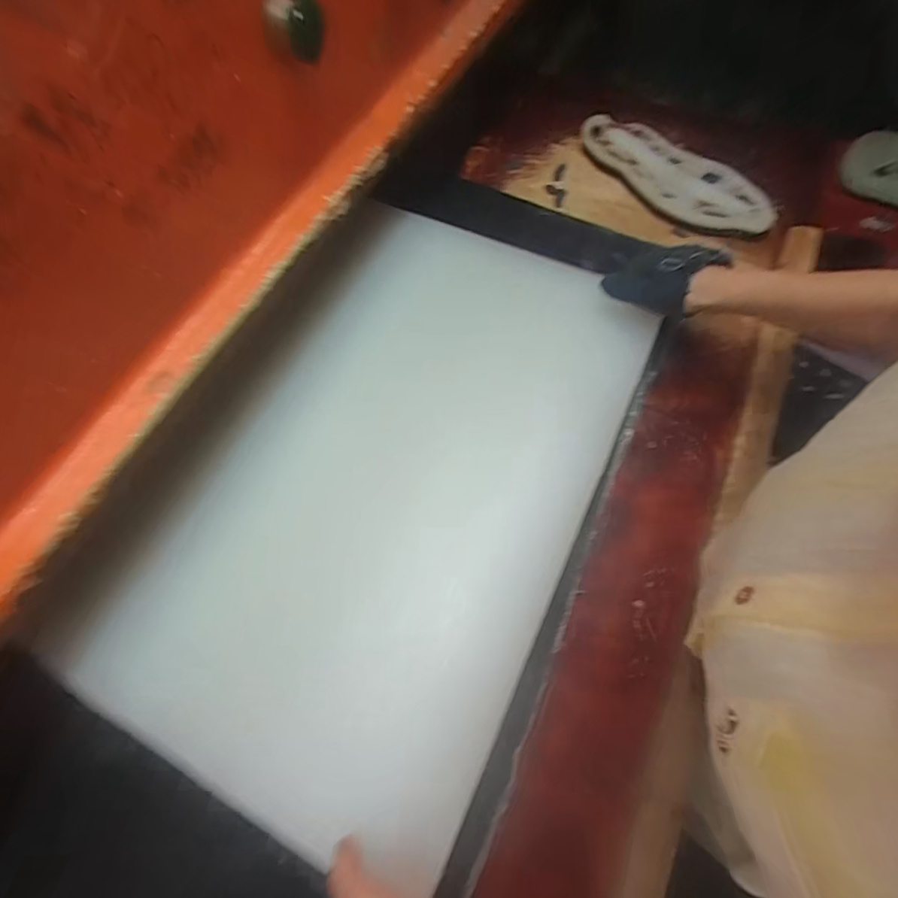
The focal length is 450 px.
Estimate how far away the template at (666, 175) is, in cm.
60.7
